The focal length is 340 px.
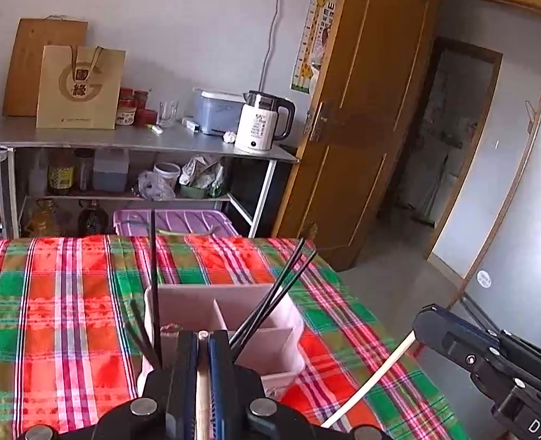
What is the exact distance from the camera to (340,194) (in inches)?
69.79

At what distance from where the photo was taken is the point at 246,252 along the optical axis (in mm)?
672

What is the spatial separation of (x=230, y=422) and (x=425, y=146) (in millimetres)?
3987

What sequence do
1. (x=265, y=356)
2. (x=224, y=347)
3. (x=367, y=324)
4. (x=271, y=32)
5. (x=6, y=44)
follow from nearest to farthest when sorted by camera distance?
(x=224, y=347), (x=265, y=356), (x=367, y=324), (x=6, y=44), (x=271, y=32)

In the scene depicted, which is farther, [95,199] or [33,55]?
[95,199]

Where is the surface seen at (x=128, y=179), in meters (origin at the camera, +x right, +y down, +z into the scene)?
(-0.649, -0.200, 1.465)

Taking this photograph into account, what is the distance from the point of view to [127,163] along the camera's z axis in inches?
54.58

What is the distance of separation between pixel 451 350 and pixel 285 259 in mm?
555

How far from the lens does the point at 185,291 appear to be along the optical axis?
316 millimetres

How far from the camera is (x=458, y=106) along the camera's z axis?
3251 mm

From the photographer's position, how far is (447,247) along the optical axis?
9.123 ft

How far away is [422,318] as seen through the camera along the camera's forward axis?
165 millimetres

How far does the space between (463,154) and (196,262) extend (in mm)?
3973

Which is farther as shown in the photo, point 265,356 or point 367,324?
point 367,324

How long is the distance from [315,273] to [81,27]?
4.359 ft

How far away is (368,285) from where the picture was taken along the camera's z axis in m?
2.185

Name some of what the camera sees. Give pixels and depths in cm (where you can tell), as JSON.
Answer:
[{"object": "pink utensil holder", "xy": [278, 355], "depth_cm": 34.4}, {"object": "plaid tablecloth", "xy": [1, 341], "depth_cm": 29.9}, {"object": "pale chopstick", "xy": [202, 423]}]

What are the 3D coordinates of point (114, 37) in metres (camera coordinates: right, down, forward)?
(-0.636, -0.829, 1.216)
